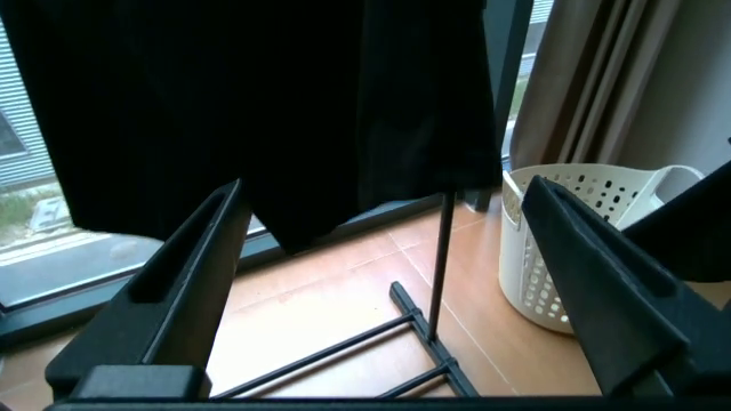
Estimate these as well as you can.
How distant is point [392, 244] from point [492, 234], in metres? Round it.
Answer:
0.33 m.
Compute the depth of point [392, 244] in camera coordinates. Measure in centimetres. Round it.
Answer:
113 cm.
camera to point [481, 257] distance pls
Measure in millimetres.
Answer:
1098 mm.
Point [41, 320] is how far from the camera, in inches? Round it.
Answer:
33 in.
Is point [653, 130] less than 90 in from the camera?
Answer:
Yes.
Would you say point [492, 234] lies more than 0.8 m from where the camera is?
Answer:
Yes.
